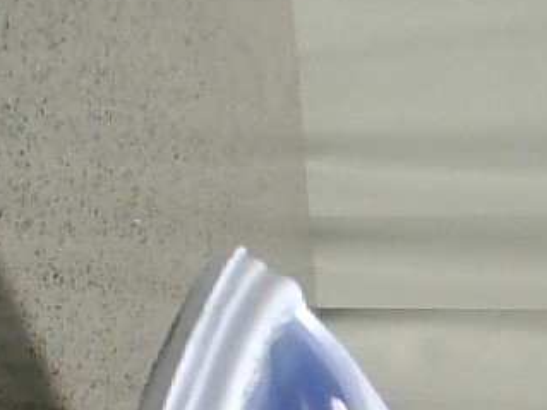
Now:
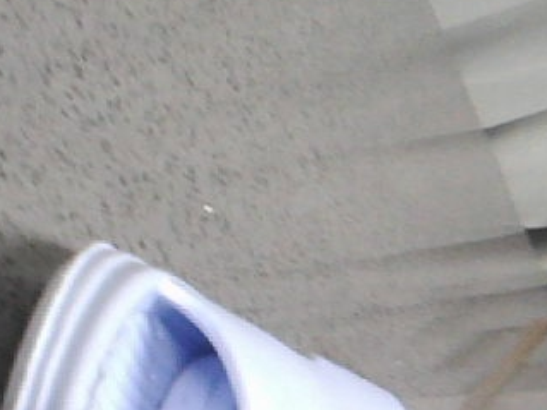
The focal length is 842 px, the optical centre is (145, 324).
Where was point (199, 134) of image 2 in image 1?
[146, 171]
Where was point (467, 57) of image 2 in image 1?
[320, 244]
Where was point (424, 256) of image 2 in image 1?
hidden
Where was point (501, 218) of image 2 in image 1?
hidden
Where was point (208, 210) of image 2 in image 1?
[136, 223]
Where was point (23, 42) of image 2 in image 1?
[75, 44]
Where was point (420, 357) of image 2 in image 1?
out of view
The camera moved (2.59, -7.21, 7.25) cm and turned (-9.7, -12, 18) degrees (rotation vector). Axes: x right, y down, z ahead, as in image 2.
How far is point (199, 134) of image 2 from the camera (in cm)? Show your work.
Match in image 1: (146, 171)
Lens distortion: small
Without the rotation = (146, 171) rotated by (9.7, 12, -18) degrees = (252, -5)
Disparity in y = -5 - 134 = -139 px
Pixels from centre = -5 - 324 = -329 px
Depth = (focal length × move down - pixels from centre × move ahead) / disparity = (842 × (-7.21) - (-329) × 7.25) / (-139) = (-6070.82 - (-2385.25)) / (-139) = -3685.57 / (-139) = 26.5 cm
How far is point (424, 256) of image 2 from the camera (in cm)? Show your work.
Match in image 1: hidden, so can't triangulate
Depth ≈ 48.6 cm
